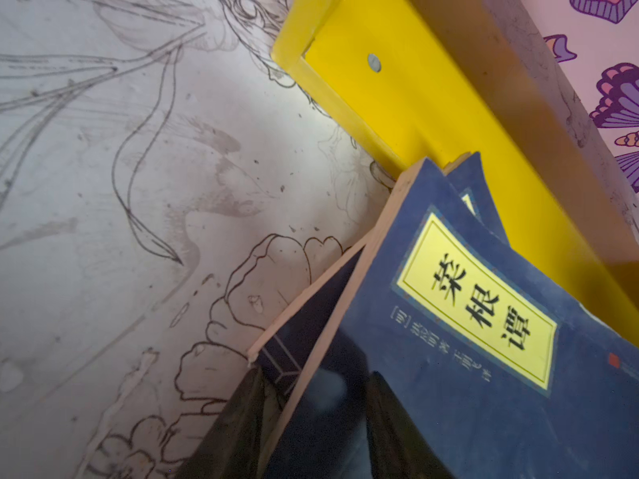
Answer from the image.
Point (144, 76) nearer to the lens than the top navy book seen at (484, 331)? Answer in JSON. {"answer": true}
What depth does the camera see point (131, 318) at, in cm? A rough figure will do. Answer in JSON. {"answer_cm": 8}
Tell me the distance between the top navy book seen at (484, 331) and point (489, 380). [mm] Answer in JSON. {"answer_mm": 18}
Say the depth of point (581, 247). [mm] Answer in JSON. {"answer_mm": 255}
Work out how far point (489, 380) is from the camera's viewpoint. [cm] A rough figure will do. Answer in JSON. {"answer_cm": 11}
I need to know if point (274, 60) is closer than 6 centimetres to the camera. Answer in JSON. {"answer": false}
